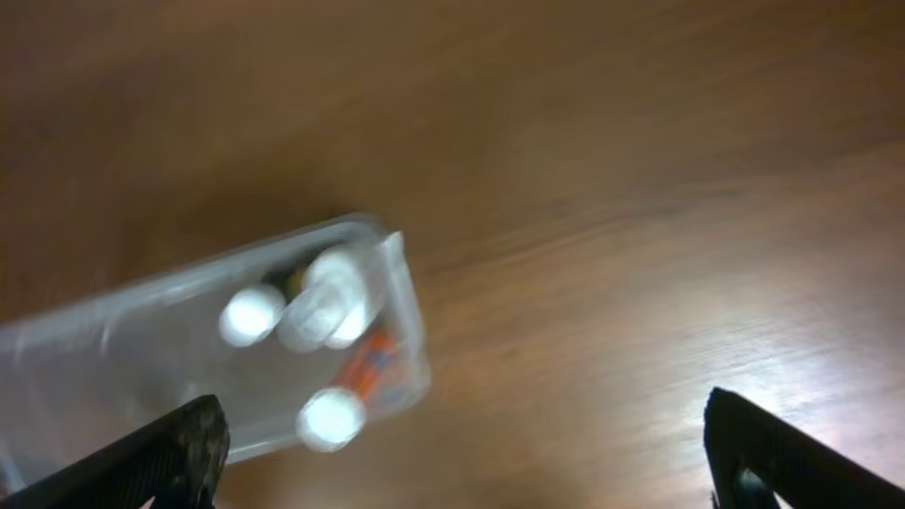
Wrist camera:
From the tips of the fingers, how far is it to the white cap at [331, 417]?
(A) 2 in
(B) 17 in
(C) 4 in
(D) 8 in
(D)
